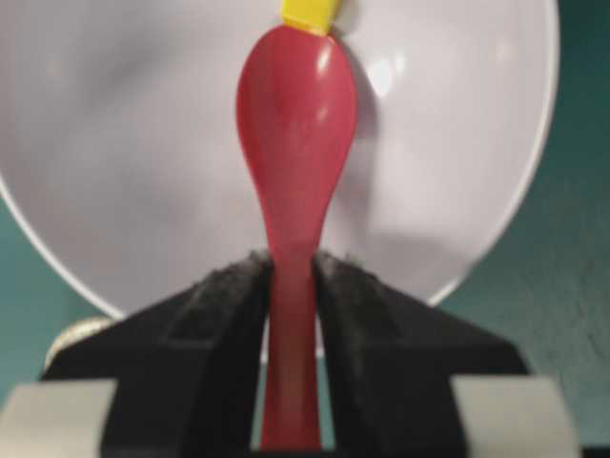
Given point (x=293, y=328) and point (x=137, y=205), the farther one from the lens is point (x=137, y=205).
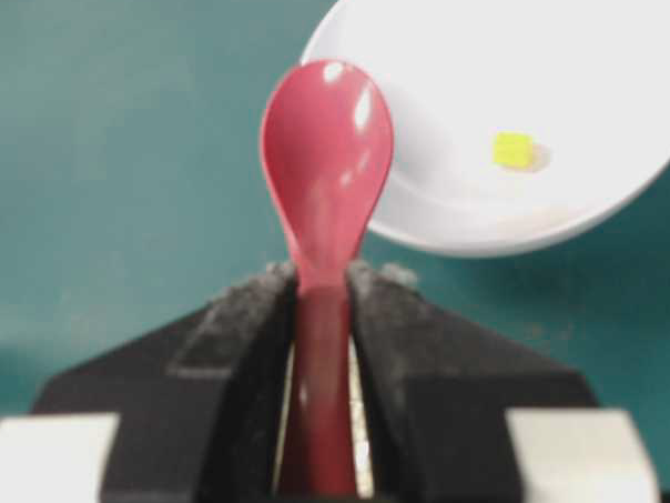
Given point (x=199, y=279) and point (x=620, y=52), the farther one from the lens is point (x=199, y=279).
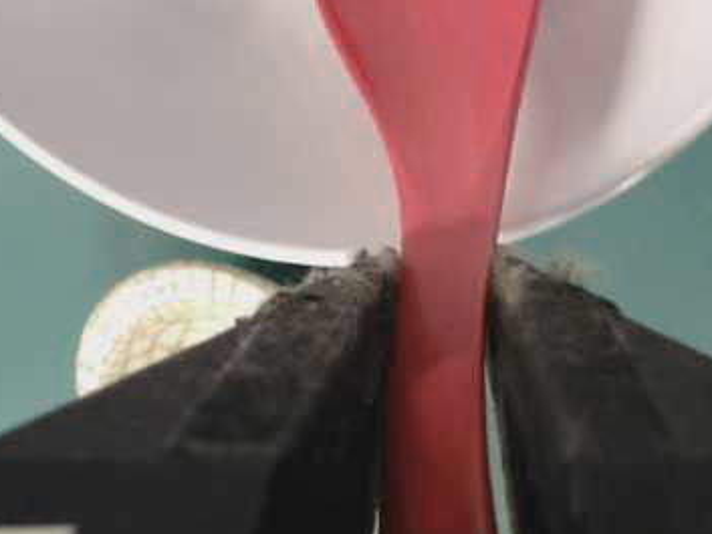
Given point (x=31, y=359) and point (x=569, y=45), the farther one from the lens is point (x=31, y=359).
